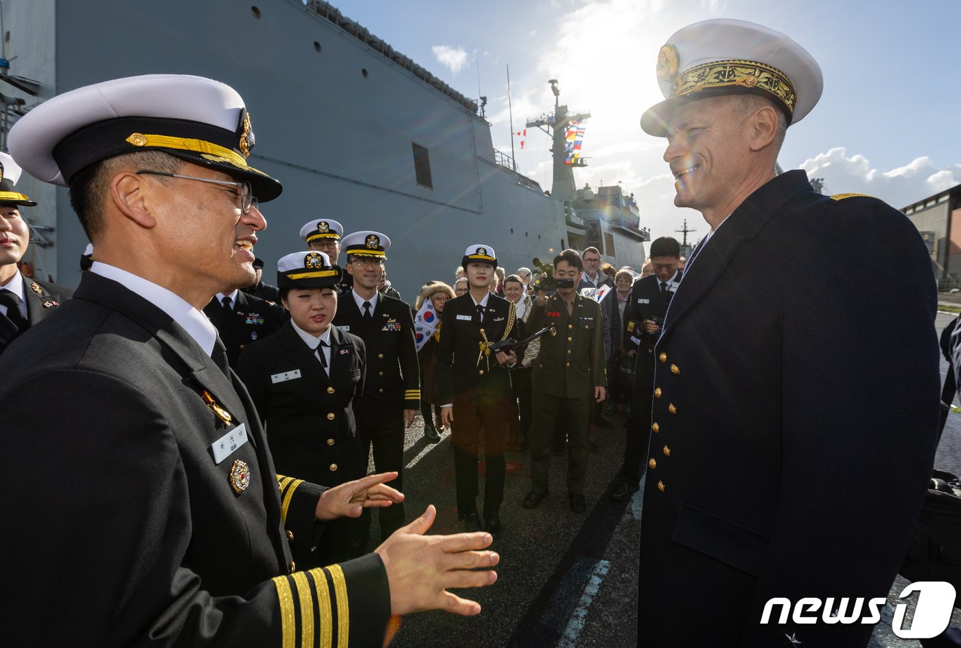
Operator: Does the naval officer in white cap located at [778, 370] stretch wider than 1 m? Reply YES or NO.
Robot: NO
Operator: What length does the photographer holding camera located at [641, 350] have? Measure in meters. Tell me briefly.
Robot: The maximum extent of the photographer holding camera located at [641, 350] is roughly 1.64 m.
Operator: Would the female officer in white cap located at [311, 389] go between two walls 0.8 m apart? Reply YES or NO.
Robot: YES
Operator: Looking at this photo, what's the depth of the man with glasses in crowd located at [382, 359]? Measure in meters. Tell me briefly.
Robot: The man with glasses in crowd located at [382, 359] sits 2.50 m from the camera.
